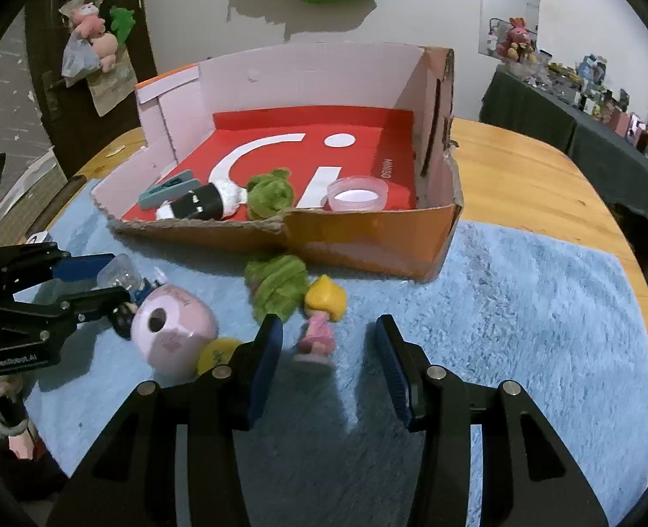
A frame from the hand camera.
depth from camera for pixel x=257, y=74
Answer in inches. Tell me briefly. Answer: The camera is 9.5 inches from pixel x=257, y=74.
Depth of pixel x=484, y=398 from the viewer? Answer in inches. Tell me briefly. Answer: Its depth is about 2.5 inches.
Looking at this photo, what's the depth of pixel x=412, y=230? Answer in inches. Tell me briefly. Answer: The depth is 4.4 inches.
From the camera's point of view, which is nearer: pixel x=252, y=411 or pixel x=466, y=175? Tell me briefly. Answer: Going with pixel x=252, y=411.
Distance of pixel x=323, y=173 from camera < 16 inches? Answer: Yep.
